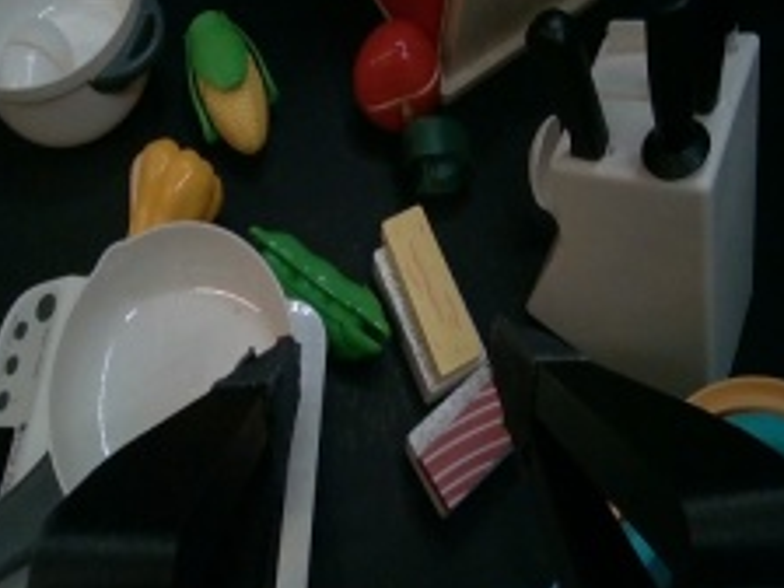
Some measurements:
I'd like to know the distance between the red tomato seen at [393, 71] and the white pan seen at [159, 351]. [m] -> 0.18
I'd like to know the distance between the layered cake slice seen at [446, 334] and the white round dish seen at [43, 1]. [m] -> 0.31
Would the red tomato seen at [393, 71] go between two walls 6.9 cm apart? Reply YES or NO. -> YES
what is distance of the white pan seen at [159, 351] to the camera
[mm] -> 267
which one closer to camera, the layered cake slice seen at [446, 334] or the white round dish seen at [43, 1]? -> layered cake slice
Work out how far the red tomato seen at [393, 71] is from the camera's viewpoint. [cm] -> 33
